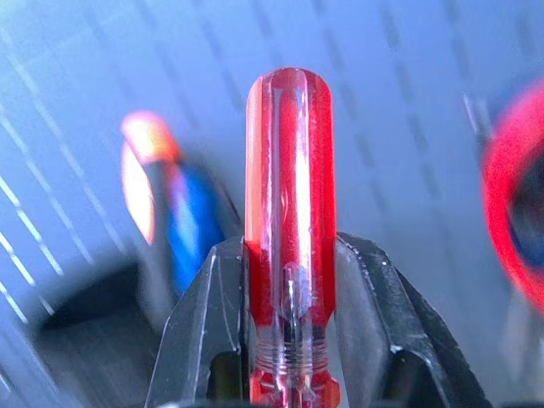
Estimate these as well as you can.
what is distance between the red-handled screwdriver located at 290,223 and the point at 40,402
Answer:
about 30.7 centimeters
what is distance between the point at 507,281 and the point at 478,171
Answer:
about 6.2 centimeters
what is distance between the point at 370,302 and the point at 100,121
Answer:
about 17.3 centimeters
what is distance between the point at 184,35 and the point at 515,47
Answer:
about 13.9 centimeters
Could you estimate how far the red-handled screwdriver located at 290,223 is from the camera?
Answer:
about 9.8 centimeters
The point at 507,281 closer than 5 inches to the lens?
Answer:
nope
